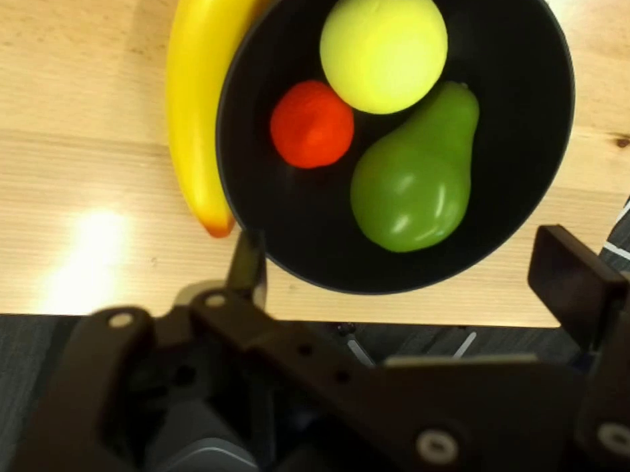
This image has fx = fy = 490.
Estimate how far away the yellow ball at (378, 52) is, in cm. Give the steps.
Actual size ≈ 6.1 cm
Edges: (320, 52), (447, 52)
Apparent size = 447 - 320 = 127 px
Depth = focal length · actual size / apparent size = 490 · 6.1 / 127 = 23.5 cm
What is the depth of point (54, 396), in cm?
8.2
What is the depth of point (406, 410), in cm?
7.4
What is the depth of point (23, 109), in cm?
27.0
